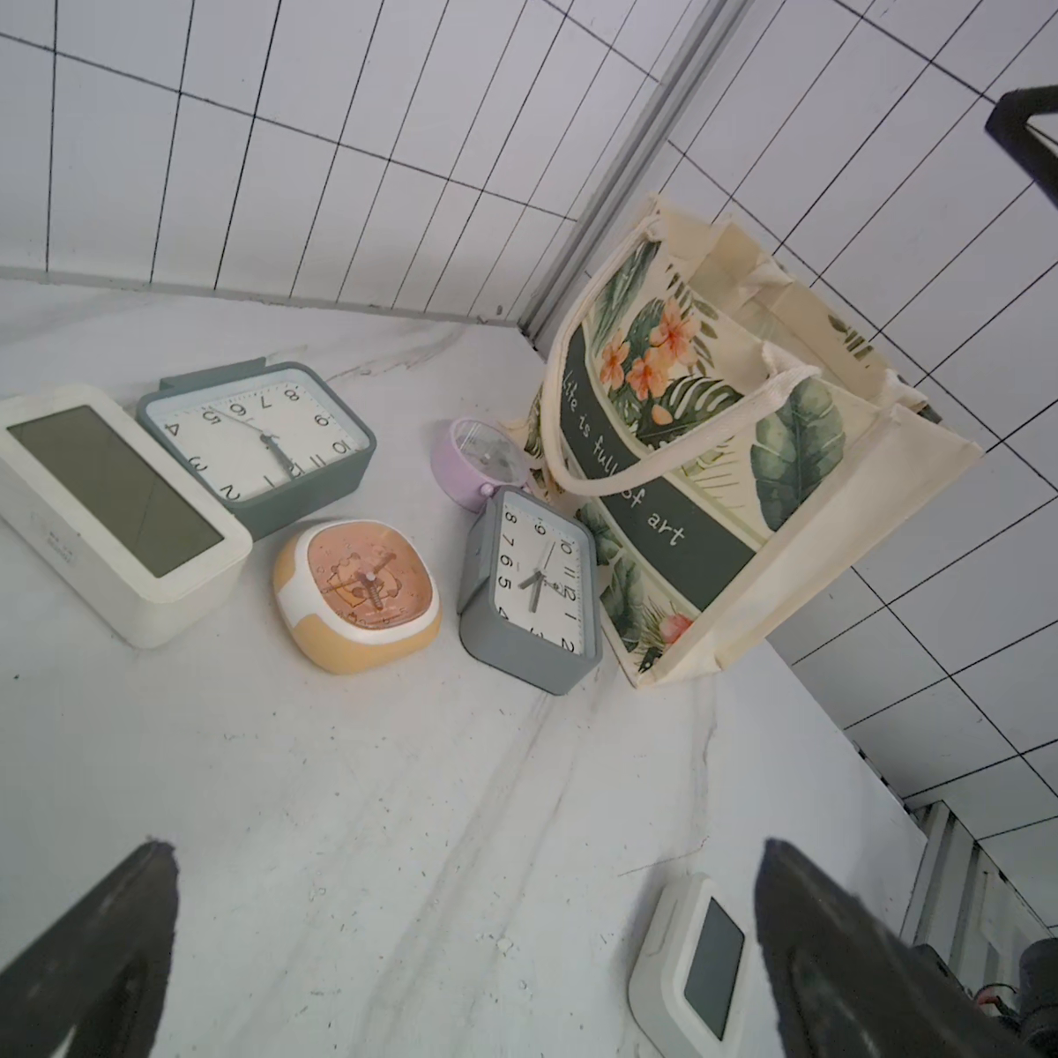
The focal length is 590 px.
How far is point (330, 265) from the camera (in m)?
0.62
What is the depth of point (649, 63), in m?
0.65
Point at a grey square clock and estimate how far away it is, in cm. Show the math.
Pixel: (530, 563)
Edges: (465, 559), (598, 620)
Apparent size = sqrt((598 - 465)^2 + (620 - 559)^2) = 146 px
Actual size: about 11.1 cm
Depth = focal length * actual size / apparent size = 590 * 11.1 / 146 = 44.9 cm
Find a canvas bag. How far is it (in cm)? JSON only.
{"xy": [735, 443], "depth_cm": 40.2}
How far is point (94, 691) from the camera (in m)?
0.29
